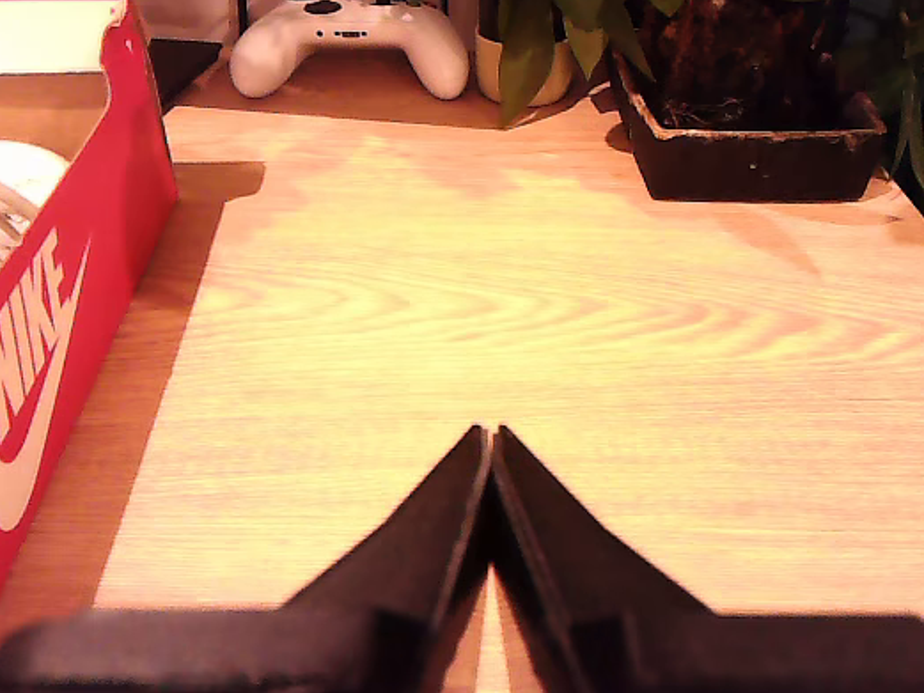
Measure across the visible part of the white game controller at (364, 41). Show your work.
Real size ≈ 14.7 cm
Endpoints: (238, 40), (460, 42)
Size in the image = √((460 - 238)² + (42 - 40)²) = 222 px
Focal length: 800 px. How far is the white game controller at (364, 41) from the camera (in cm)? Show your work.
Distance from the camera = focal length · real size / size in the image = 800 · 14.7 / 222 = 53.0 cm
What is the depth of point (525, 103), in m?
0.515
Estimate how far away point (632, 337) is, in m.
0.347
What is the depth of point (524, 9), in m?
0.476
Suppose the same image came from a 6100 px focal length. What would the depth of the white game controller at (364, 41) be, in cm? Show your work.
Distance from the camera = focal length · real size / size in the image = 6100 · 14.7 / 222 = 403.9 cm
